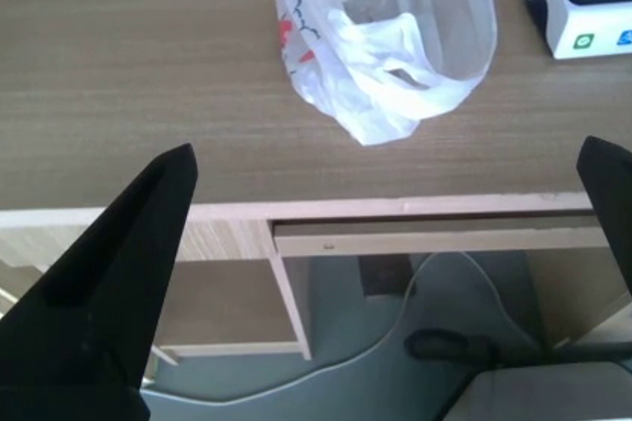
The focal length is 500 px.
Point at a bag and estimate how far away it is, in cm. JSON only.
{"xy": [388, 72], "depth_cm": 36.0}
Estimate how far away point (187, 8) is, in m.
0.540
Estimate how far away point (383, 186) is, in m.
0.414
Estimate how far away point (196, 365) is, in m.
1.003
